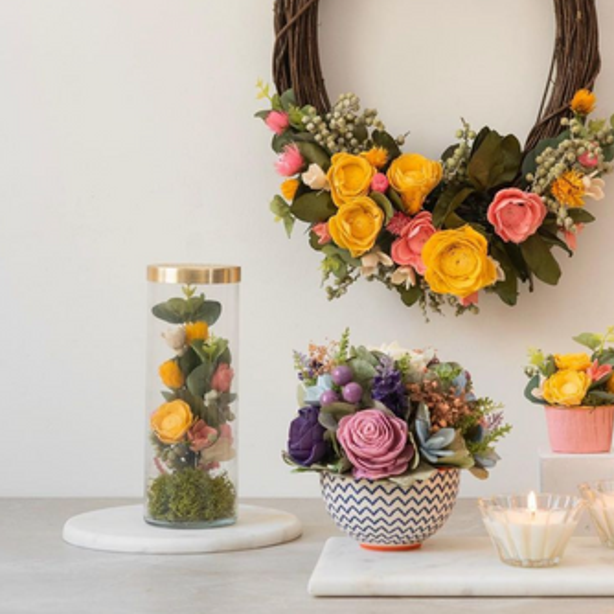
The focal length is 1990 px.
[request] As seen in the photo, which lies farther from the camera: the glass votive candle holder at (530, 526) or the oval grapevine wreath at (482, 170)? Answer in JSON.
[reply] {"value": "oval grapevine wreath"}
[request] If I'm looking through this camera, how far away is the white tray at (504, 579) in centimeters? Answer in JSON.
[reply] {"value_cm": 163}
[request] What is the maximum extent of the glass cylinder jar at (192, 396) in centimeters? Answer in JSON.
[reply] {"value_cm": 24}
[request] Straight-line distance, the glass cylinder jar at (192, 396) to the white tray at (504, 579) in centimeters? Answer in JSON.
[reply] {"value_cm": 36}
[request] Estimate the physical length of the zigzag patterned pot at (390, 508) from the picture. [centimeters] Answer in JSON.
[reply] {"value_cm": 11}
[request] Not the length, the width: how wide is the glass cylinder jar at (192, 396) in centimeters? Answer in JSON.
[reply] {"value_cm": 8}
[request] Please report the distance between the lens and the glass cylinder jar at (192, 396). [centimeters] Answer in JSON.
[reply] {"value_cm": 182}
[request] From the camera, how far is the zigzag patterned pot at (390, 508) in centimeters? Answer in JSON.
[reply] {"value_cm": 169}
